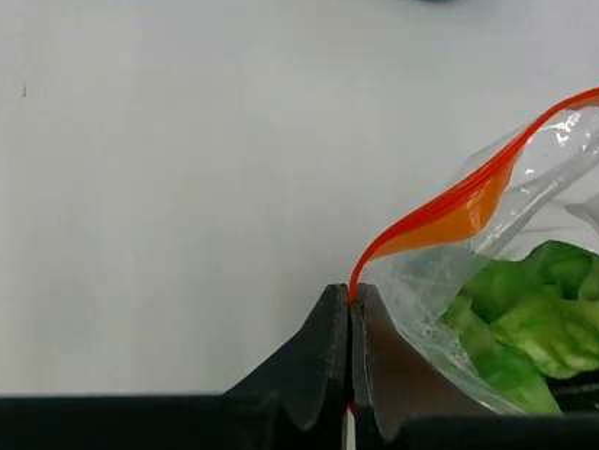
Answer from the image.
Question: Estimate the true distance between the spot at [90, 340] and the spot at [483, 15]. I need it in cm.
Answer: Around 37.9 cm

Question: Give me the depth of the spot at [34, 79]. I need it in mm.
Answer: Around 305 mm

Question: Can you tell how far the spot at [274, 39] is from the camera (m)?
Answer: Around 0.368 m

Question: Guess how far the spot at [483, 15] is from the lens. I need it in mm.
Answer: Around 451 mm

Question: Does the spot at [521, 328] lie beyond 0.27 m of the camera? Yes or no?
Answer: No

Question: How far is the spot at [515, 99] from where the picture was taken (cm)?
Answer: Around 43.1 cm

